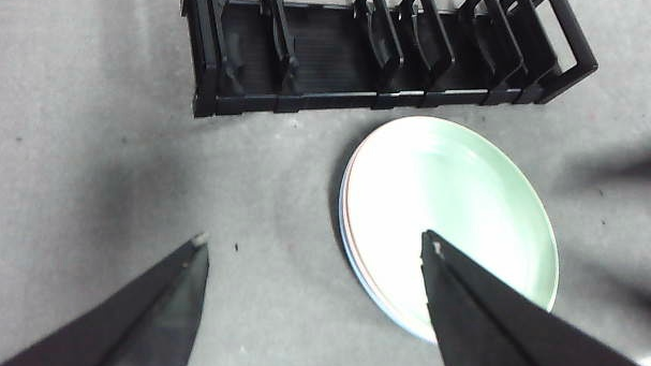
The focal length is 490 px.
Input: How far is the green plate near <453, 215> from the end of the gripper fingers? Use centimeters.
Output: 36.2 cm.
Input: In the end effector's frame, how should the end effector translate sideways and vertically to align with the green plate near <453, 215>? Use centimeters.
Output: It's 12.8 cm to the right and 16.4 cm down.
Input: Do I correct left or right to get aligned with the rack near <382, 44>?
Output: Right, judging by the image.
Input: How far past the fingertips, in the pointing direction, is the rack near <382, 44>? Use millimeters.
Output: I'd say 364 mm.
